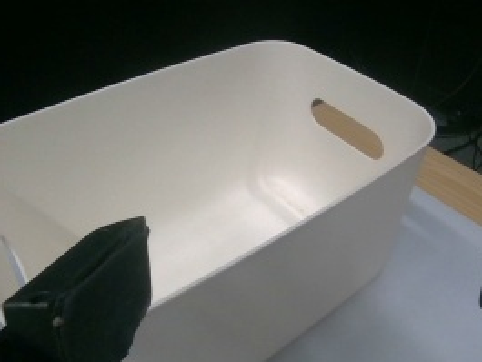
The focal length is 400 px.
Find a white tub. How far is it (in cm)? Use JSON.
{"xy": [195, 148], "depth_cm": 35.4}
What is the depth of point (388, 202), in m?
0.245
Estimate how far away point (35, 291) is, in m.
0.059
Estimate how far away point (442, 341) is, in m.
0.301
